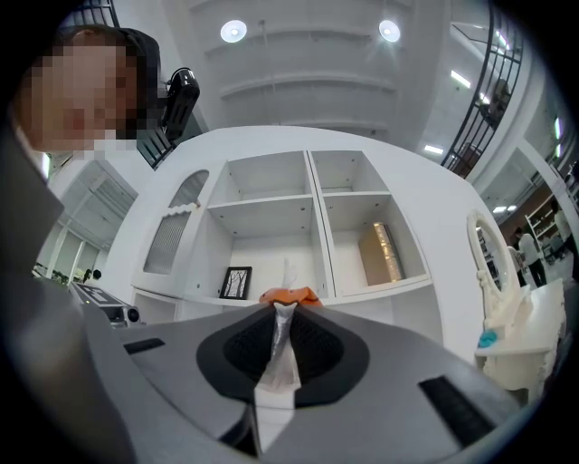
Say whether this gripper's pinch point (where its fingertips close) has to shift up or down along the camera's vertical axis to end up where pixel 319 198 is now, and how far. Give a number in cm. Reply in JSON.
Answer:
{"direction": "up", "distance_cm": 15.6}

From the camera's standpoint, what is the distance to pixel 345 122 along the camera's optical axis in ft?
9.073

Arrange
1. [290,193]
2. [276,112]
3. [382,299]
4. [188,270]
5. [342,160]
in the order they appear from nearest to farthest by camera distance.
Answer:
[188,270] → [382,299] → [342,160] → [290,193] → [276,112]

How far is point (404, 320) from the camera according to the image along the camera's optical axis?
0.333 meters

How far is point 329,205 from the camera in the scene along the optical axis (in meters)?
0.455

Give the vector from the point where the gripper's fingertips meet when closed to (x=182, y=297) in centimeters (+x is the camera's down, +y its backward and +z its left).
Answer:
(12.5, -18.6, 28.3)

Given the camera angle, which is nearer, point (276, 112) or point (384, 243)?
point (384, 243)

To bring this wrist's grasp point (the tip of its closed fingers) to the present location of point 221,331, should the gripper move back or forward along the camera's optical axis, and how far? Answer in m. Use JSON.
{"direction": "back", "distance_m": 0.052}

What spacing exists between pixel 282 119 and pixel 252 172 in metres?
3.142

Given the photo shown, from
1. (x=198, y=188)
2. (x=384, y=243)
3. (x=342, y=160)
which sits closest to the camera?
(x=384, y=243)

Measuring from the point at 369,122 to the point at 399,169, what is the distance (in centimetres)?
324.4

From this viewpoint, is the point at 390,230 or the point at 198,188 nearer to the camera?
the point at 390,230

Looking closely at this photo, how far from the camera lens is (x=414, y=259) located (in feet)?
1.002

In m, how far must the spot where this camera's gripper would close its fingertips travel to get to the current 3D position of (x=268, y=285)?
0.455

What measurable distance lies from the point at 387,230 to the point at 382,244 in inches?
2.52

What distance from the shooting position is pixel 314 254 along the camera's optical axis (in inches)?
20.15

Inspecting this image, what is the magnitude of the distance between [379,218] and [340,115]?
3.623 meters

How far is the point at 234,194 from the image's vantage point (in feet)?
2.230

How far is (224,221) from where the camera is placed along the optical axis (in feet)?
1.698

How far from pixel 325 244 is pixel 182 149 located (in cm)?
253.2

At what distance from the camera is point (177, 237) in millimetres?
385

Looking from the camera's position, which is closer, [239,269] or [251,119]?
[239,269]

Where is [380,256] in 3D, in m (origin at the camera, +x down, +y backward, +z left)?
(0.081, -0.404, -0.303)

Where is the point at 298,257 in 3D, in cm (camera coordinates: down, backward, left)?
(11.0, -57.1, -3.6)

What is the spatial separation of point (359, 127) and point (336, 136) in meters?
2.815

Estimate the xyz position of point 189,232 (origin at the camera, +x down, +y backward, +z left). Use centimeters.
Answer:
(0.2, -38.4, 32.3)

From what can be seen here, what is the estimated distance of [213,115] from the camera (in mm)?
2429
